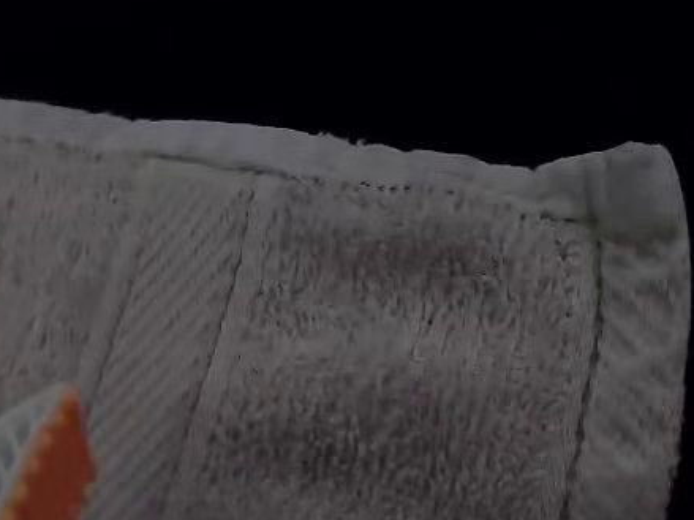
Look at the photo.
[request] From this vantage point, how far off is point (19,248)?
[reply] 14.8 cm
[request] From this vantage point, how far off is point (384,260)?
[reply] 13.0 cm
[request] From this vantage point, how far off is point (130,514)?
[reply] 12.2 cm
